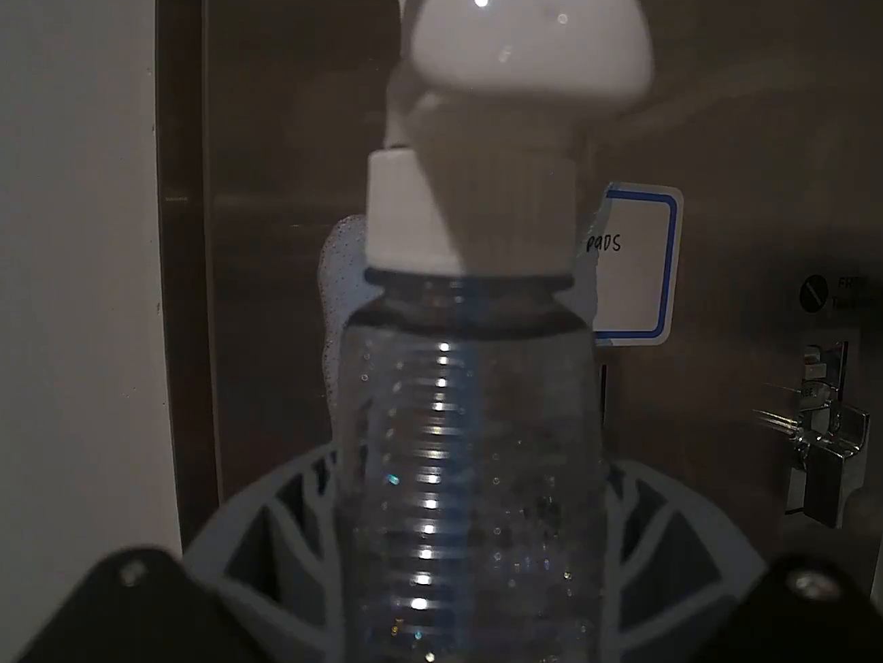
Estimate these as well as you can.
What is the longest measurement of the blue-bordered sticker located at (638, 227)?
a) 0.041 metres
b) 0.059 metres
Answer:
b
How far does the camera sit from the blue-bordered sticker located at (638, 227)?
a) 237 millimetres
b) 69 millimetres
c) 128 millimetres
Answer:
a
